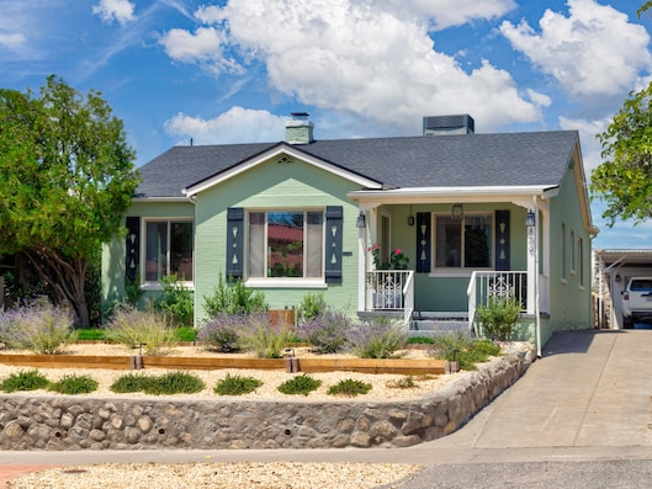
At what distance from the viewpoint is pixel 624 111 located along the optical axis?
12.8 m

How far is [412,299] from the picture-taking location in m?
18.0

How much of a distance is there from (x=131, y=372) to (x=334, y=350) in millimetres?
3300

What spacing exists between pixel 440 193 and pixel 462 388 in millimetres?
6447

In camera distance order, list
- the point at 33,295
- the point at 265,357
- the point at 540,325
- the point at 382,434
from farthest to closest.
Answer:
the point at 33,295
the point at 540,325
the point at 265,357
the point at 382,434

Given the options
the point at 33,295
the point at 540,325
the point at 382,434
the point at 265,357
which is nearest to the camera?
the point at 382,434

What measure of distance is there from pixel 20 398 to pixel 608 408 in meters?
7.80

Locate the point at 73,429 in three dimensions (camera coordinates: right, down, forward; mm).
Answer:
(-3219, 2356, 11845)

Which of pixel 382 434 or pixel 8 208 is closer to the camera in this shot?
pixel 382 434

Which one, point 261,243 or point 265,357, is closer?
point 265,357

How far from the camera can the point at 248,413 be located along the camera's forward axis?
1124 centimetres

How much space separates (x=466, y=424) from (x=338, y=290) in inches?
278

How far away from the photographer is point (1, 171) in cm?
1906

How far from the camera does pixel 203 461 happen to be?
10.4 metres

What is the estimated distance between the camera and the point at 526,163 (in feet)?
64.9

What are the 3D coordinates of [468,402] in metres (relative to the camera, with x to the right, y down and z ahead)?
(1.86, 2.06, 12.14)

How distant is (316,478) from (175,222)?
12.5 meters

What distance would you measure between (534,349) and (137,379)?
7.52 meters

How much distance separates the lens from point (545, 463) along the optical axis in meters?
9.28

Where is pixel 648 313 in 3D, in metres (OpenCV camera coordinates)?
(9.59, 2.05, 27.69)

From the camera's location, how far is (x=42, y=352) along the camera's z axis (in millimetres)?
14901

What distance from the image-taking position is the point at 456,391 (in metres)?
11.7

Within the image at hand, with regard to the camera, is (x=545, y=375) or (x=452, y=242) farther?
(x=452, y=242)
